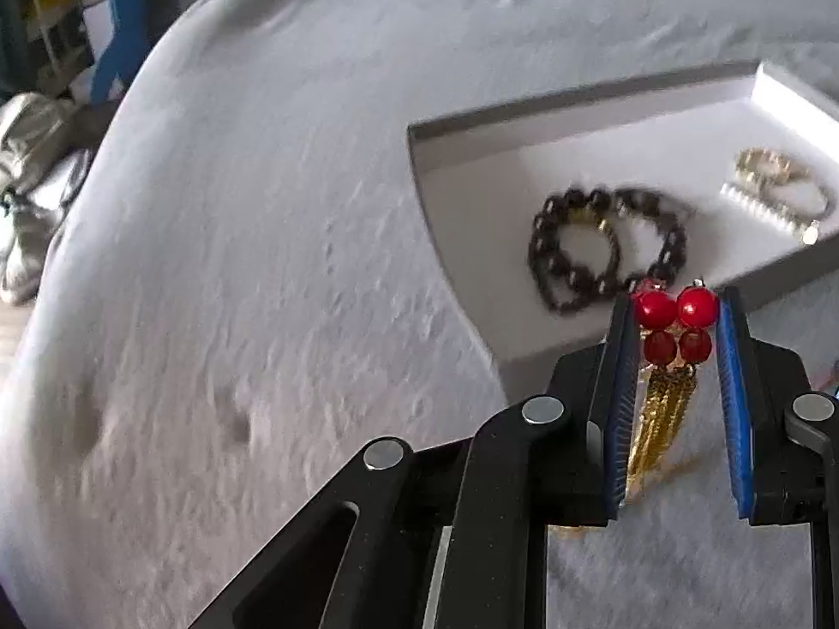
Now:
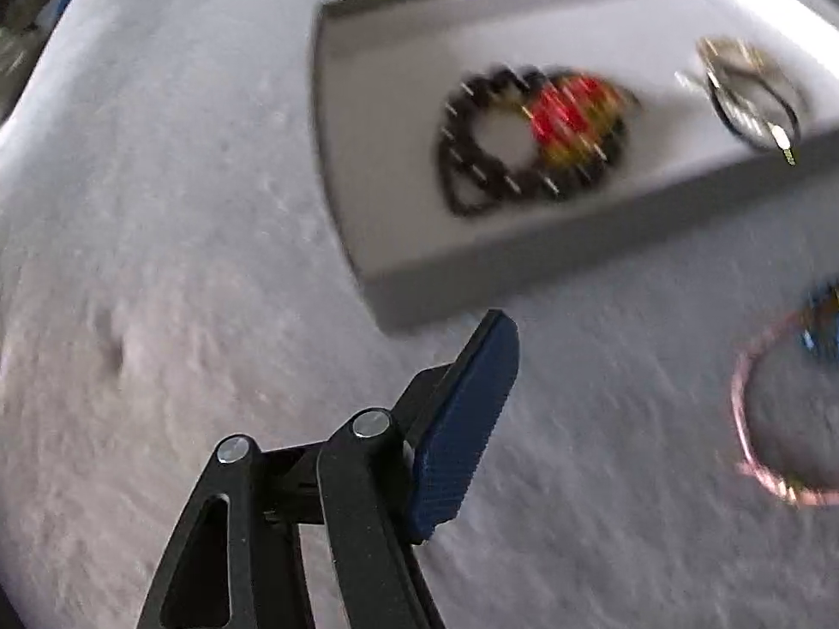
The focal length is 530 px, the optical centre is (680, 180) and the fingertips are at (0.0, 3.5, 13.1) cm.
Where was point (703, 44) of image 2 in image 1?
[740, 156]
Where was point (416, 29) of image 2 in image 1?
[493, 148]
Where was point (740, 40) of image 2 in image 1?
[771, 151]
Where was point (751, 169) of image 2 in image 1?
[787, 261]
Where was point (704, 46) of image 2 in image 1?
[741, 158]
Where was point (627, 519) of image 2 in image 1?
[712, 535]
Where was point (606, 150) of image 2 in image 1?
[669, 254]
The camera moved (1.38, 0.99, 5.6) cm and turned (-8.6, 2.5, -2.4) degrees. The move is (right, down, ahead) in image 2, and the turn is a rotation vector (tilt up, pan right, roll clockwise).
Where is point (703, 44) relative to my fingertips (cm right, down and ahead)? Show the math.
Match in image 1: (740, 156)
Lens distortion: too large to triangulate
Depth by eye: about 30.4 cm
Right of the camera: about 1.3 cm
Down from the camera: about -8.0 cm
From the fingertips = (right, down, depth) - fingertips = (1.3, -8.0, 30.4) - (0.0, 3.5, 13.1) = (1.3, -11.5, 17.3) cm
Between the fingers? no
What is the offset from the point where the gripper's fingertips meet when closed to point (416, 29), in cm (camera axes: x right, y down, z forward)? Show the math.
Match in image 1: (493, 148)
Lens distortion: too large to triangulate
Depth by eye: about 26.9 cm
Right of the camera: about -15.2 cm
Down from the camera: about -8.7 cm
From the fingertips = (right, down, depth) - fingertips = (-15.2, -8.7, 26.9) - (0.0, 3.5, 13.1) = (-15.2, -12.2, 13.8) cm
Between the fingers? no
